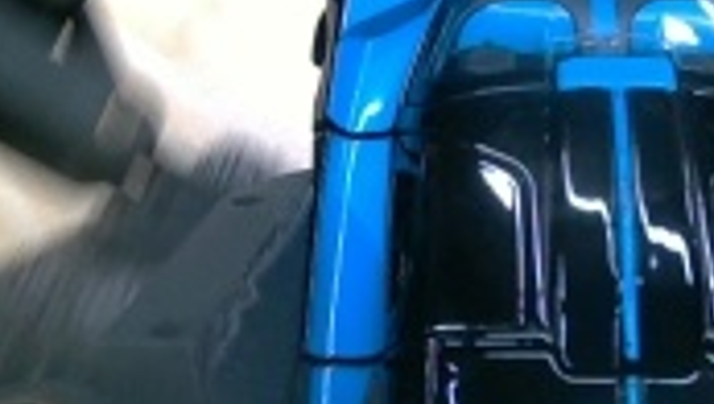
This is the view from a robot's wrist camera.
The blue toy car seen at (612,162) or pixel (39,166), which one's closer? the blue toy car seen at (612,162)
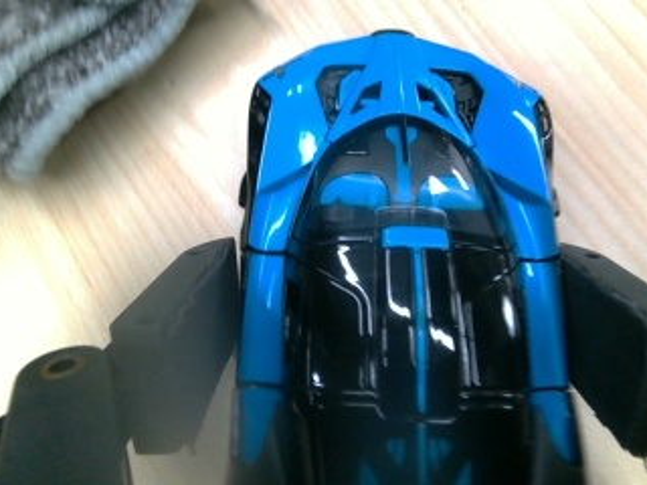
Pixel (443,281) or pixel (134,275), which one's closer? pixel (443,281)
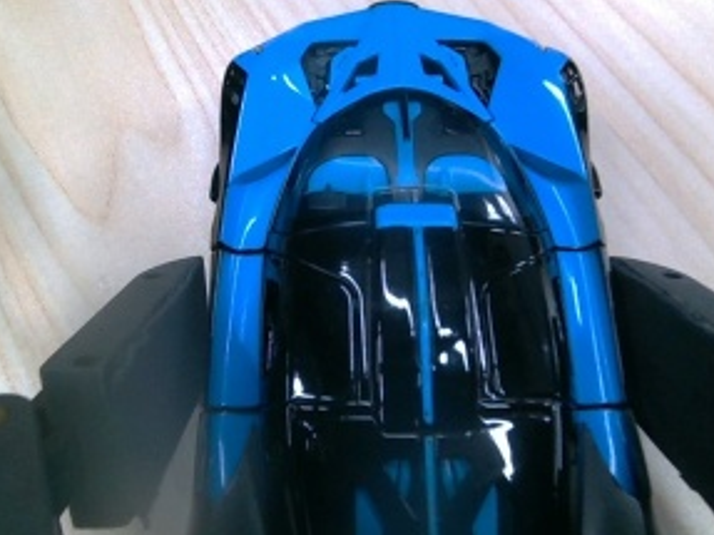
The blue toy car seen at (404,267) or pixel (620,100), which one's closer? the blue toy car seen at (404,267)
